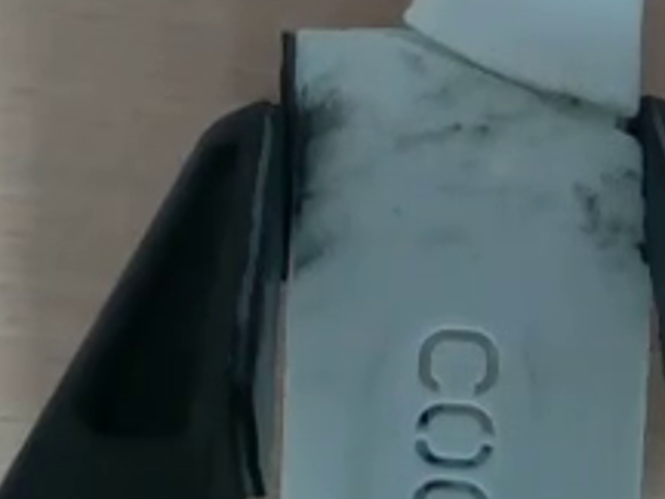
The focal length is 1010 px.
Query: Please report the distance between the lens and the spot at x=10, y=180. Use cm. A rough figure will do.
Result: Approx. 15 cm
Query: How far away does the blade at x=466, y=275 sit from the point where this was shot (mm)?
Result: Approx. 123 mm
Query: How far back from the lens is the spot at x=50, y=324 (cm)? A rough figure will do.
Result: Approx. 15 cm
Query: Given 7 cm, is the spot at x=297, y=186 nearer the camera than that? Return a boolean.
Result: False
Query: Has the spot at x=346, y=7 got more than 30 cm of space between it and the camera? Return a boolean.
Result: False
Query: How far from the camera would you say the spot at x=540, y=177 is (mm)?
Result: Approx. 122 mm
